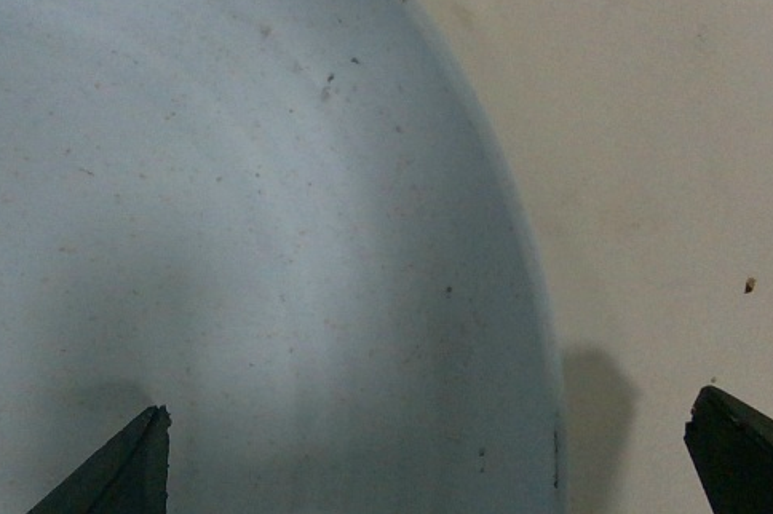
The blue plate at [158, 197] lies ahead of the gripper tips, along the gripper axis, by 27 mm.
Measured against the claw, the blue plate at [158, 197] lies left.
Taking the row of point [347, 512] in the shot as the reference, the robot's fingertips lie above it.
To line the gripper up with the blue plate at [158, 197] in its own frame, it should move 42 mm left and 25 mm up.
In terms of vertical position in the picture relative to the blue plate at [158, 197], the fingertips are further down.
